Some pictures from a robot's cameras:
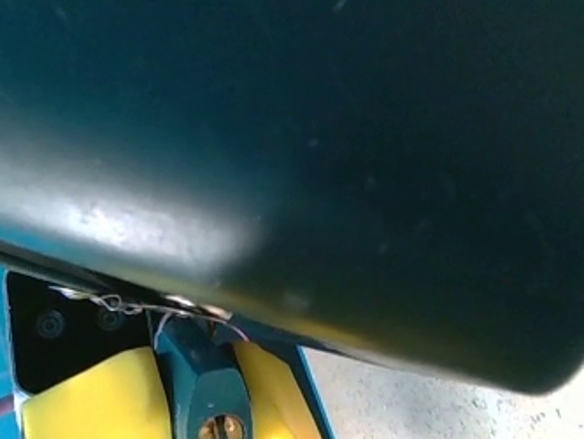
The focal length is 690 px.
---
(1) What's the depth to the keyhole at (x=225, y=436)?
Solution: ~11 centimeters
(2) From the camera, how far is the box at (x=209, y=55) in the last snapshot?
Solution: ~4 centimeters
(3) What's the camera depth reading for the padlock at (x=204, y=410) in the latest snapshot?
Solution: ~11 centimeters
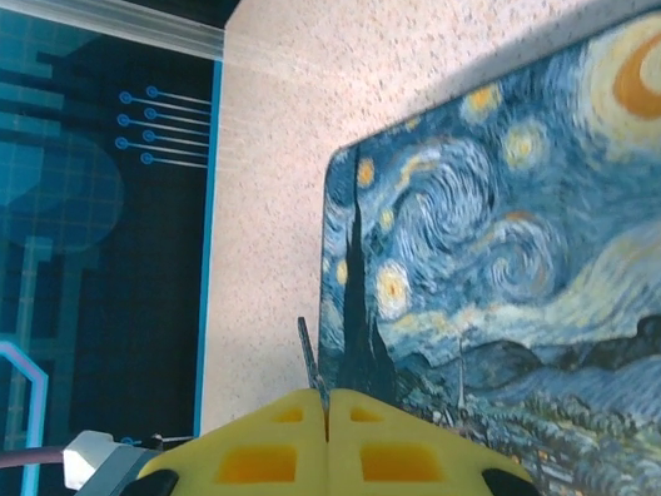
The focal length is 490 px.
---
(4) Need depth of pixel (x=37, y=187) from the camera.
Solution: ~69 centimeters
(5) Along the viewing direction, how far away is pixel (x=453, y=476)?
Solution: ~6 centimeters
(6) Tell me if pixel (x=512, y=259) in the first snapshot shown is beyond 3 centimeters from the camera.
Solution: Yes
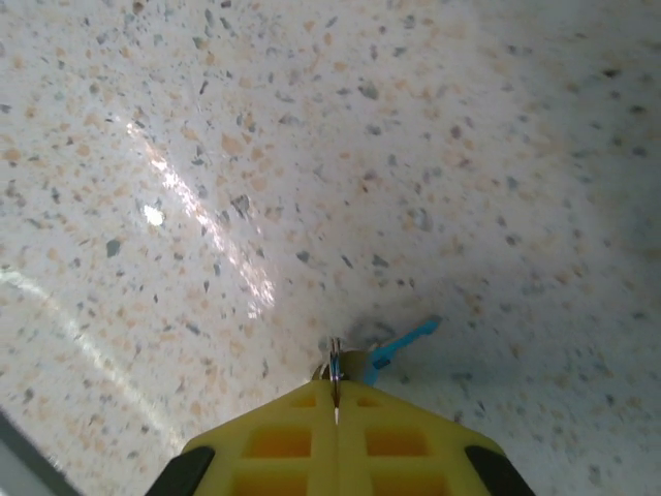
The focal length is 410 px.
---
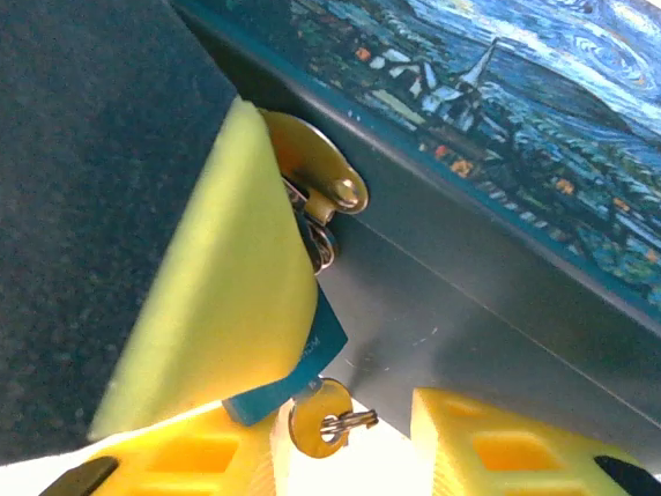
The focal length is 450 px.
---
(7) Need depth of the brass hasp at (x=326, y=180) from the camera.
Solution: ~7 centimeters
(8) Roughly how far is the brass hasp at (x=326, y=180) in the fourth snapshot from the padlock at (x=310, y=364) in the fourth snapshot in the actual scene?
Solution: ~3 centimeters
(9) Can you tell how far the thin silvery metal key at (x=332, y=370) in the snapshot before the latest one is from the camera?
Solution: ~9 centimeters
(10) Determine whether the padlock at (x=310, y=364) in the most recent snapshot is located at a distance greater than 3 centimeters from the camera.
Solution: Yes
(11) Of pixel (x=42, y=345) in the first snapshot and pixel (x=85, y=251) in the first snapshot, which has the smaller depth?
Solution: Pixel (x=85, y=251) in the first snapshot
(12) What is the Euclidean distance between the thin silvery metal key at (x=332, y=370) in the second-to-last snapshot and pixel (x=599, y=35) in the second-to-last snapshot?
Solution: ~9 centimeters
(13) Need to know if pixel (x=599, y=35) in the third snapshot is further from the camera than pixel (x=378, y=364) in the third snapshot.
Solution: No
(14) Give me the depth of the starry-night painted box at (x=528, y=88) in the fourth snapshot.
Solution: ~8 centimeters
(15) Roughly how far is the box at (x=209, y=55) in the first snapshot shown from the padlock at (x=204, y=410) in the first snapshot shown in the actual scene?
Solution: ~8 centimeters
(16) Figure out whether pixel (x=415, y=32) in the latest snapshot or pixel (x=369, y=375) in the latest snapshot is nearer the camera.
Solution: Pixel (x=415, y=32) in the latest snapshot
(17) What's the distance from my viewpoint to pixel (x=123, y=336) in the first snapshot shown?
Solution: ~20 centimeters
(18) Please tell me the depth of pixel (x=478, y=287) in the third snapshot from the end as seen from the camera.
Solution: ~15 centimeters
